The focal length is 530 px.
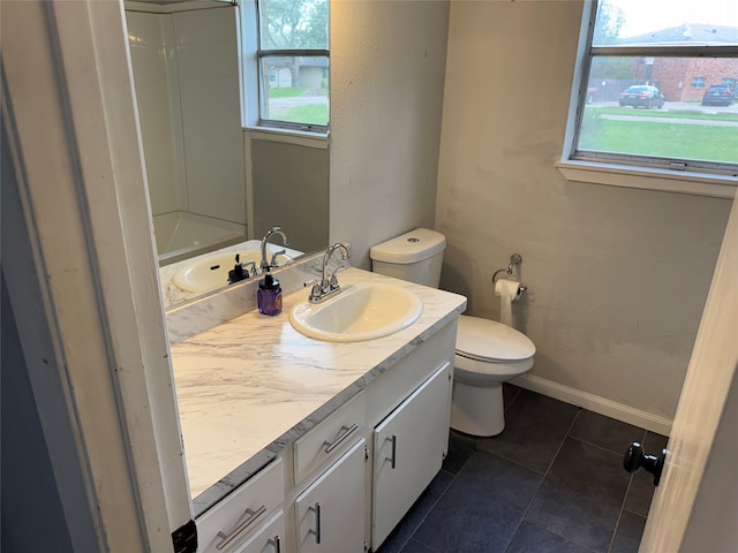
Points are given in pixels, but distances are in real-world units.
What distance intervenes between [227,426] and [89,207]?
775 mm

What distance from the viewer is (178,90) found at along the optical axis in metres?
1.42

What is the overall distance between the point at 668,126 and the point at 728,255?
1.66 metres

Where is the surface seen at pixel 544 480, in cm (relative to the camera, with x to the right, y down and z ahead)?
(71, 82, 215)

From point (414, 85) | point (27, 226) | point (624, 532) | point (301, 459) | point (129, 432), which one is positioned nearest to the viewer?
point (27, 226)

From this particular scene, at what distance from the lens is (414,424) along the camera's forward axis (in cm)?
176

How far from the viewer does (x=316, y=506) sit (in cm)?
135

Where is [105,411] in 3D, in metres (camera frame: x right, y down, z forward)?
(-0.28, 0.14, 0.56)

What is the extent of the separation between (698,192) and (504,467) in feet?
4.36

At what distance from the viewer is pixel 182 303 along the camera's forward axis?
1.52 metres

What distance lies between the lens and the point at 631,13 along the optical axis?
2125mm

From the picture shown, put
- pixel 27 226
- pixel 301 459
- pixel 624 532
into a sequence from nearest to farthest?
pixel 27 226
pixel 301 459
pixel 624 532

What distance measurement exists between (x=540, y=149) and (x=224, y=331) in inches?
62.4

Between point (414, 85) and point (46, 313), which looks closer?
point (46, 313)

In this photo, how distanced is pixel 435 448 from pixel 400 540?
1.10 ft

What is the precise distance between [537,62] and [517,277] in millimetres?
968

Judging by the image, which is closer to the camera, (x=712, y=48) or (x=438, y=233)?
(x=712, y=48)

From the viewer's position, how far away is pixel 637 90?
7.18 ft

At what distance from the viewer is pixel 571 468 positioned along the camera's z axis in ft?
7.27

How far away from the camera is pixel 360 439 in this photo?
1482mm

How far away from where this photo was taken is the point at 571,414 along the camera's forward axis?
2.56 metres

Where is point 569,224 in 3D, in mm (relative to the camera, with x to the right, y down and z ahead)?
(891, -234, 2381)

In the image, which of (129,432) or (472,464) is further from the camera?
(472,464)
